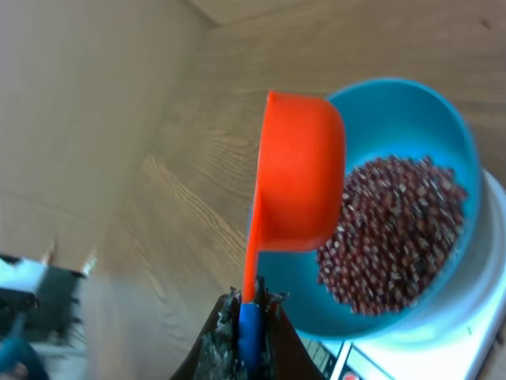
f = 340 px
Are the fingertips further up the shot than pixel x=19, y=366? Yes.
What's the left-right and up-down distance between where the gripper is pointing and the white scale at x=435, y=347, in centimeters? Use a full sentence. Before approaching the white scale at x=435, y=347, the arm must first move 11.0 cm right and 10.7 cm down.
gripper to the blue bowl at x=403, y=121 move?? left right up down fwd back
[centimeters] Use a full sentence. In the tool frame, the blue bowl at x=403, y=121 is offset from the fingertips by 10.0 cm right, 1.4 cm up and 16.6 cm forward.
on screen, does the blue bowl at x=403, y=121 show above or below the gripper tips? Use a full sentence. The blue bowl at x=403, y=121 appears above the gripper tips in the picture.
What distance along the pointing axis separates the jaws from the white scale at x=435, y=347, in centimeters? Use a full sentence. For the fingertips to be even with the white scale at x=435, y=347, the arm must advance 8.1 cm.
